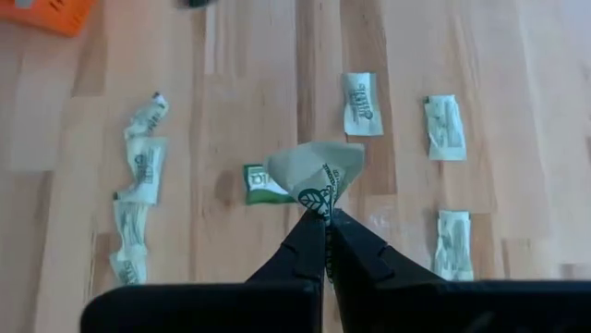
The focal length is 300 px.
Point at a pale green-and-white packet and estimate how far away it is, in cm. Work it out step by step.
Position in the image: (441, 109)
Endpoints: (442, 95), (448, 160)
Apparent size = sqrt((448 - 442)^2 + (160 - 95)^2) = 65 px
Real size: about 6.0 cm
Distance = focal length * real size / apparent size = 300 * 6.0 / 65 = 27.7 cm
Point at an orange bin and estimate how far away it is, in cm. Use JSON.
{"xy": [58, 15], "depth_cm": 25.6}
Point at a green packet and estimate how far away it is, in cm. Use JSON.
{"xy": [265, 192], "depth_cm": 25.8}
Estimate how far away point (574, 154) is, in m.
0.270
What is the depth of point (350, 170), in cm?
10.3
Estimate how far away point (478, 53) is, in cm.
28.8
